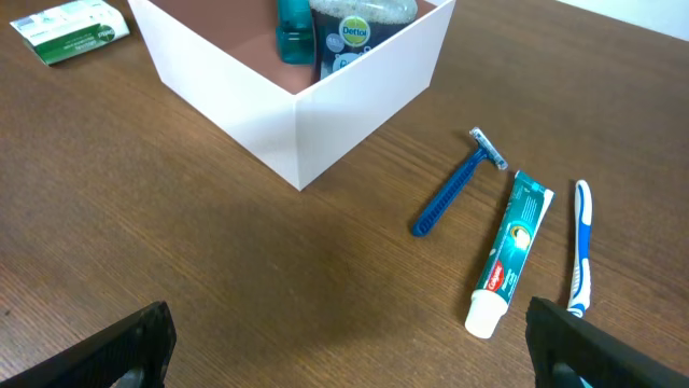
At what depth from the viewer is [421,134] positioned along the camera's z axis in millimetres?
325

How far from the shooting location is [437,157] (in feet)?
1.012

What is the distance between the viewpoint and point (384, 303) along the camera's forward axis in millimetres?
230

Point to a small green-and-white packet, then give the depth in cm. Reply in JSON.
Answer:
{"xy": [70, 27], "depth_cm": 34.5}

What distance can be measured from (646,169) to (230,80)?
1.206 feet

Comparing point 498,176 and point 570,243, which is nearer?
point 570,243

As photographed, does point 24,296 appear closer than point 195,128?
Yes

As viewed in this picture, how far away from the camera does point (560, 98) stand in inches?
14.60

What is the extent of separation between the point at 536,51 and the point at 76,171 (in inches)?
19.69

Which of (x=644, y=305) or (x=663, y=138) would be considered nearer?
(x=644, y=305)

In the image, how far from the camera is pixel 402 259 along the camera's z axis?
0.816 feet

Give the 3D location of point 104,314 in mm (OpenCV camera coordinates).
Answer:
(-147, 75, 215)

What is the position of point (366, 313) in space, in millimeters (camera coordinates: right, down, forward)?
(16, 78, 225)

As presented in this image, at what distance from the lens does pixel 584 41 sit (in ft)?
1.464

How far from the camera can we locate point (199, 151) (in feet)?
0.975

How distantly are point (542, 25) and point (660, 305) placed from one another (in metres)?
0.380

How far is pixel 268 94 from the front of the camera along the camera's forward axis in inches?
8.57

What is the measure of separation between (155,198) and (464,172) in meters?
0.248
